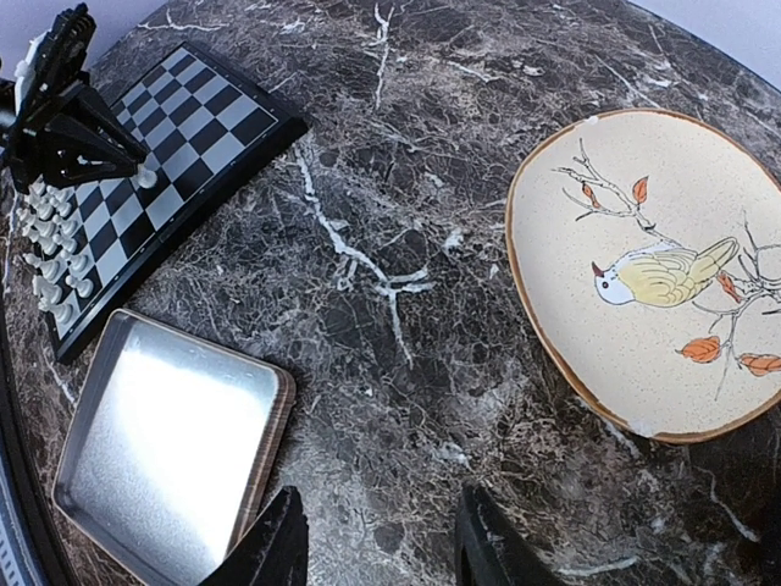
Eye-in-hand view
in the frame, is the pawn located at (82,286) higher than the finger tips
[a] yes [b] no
[a]
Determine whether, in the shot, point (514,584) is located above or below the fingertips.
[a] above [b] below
[b]
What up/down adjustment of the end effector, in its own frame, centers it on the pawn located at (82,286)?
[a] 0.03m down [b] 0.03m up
[a]
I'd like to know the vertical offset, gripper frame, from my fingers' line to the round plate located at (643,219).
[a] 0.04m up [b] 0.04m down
[a]
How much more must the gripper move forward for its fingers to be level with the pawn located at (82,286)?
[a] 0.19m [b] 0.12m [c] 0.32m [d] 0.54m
[a]
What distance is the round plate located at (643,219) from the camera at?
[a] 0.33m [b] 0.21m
[b]
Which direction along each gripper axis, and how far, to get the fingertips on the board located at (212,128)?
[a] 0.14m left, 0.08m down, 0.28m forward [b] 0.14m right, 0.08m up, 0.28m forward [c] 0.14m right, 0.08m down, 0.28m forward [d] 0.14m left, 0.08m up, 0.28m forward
[d]
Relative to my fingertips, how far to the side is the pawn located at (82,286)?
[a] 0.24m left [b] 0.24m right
[a]
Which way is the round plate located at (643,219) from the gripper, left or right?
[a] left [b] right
[b]
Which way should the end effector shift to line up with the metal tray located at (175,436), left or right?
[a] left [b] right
[a]
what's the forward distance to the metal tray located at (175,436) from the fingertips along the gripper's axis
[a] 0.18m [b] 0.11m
[b]
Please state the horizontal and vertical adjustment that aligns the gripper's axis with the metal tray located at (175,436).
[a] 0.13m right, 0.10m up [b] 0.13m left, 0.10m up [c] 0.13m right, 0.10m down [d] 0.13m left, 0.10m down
[d]
